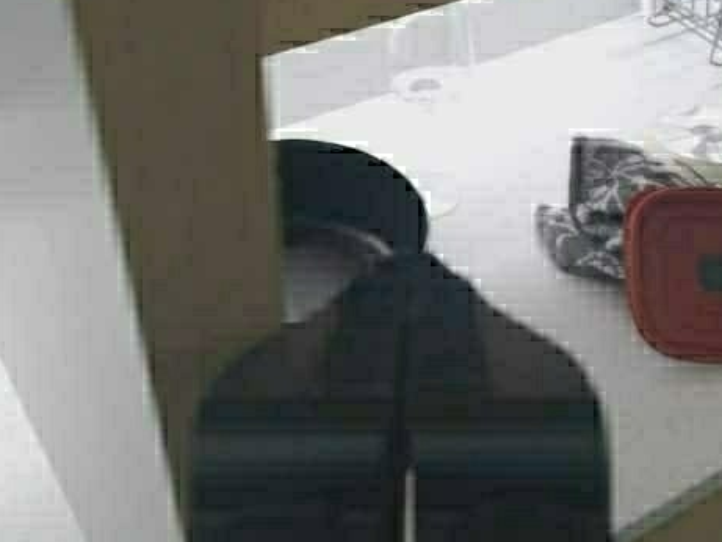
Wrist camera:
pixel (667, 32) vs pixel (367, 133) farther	pixel (667, 32)
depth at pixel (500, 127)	118 centimetres
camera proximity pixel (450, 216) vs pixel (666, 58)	pixel (450, 216)
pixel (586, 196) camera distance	100 centimetres
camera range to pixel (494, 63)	128 centimetres
